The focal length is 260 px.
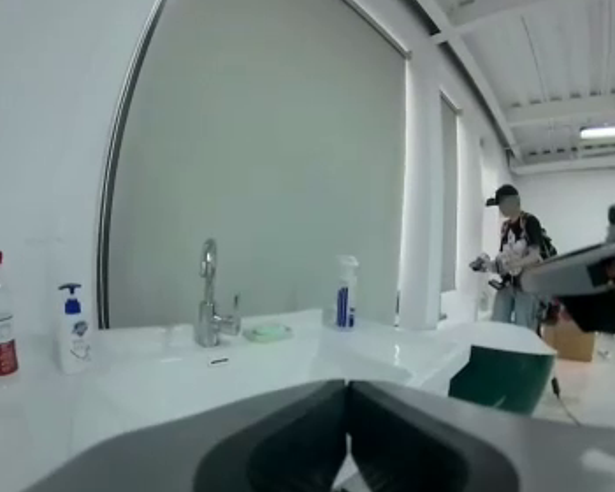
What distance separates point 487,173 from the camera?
2675 millimetres

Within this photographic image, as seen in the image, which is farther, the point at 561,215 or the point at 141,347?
the point at 561,215

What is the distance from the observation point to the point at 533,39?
1.409 m

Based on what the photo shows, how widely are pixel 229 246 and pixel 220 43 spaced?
750 millimetres

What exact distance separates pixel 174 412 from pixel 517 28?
2970mm

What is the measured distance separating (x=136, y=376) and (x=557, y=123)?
4.348 metres

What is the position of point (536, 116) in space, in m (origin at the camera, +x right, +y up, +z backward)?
(2.582, 1.516, -2.212)

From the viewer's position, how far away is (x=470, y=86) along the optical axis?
6.933 feet

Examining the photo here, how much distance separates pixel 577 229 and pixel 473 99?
98.72 inches

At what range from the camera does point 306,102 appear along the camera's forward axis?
109.0cm

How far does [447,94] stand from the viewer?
6.664ft

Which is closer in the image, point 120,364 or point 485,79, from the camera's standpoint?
point 120,364

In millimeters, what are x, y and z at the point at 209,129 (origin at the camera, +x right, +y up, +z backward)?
(-334, 393, -841)

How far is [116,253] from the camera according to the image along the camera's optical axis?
0.688m

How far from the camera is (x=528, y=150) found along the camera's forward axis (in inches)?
122.42

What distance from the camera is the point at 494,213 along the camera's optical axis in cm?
268.6

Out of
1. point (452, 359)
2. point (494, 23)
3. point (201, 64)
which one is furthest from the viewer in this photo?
point (494, 23)

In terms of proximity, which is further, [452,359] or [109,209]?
[109,209]

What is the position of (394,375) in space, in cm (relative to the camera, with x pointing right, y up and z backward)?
(18.7, -28.7, -52.8)

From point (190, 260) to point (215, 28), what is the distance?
33.14 inches

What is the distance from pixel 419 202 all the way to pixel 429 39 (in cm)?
129.0

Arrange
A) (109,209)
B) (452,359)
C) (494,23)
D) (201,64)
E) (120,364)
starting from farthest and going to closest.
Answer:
1. (494,23)
2. (201,64)
3. (109,209)
4. (452,359)
5. (120,364)

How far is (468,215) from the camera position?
2.252 meters
